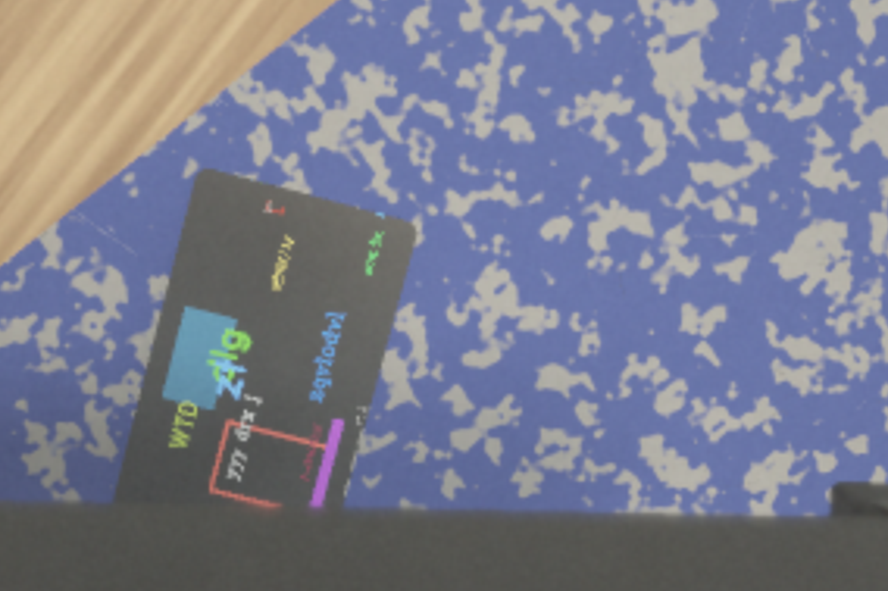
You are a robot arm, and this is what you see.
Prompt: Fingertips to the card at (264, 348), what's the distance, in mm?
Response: Estimated at 132 mm.

